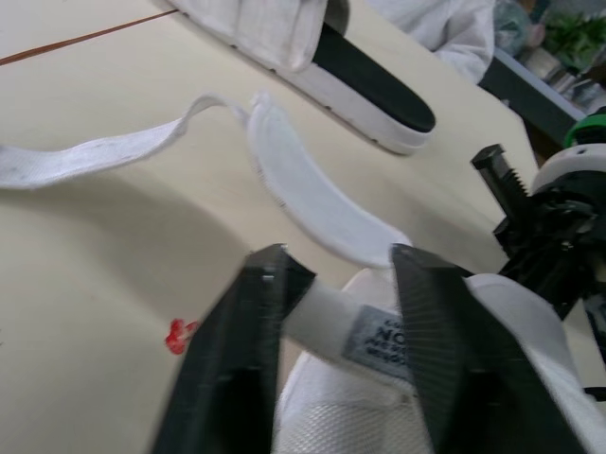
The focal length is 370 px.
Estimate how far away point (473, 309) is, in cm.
6.8
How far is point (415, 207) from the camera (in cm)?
26.9
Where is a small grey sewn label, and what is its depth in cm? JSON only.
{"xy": [375, 345], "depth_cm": 9.4}
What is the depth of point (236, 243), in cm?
15.7
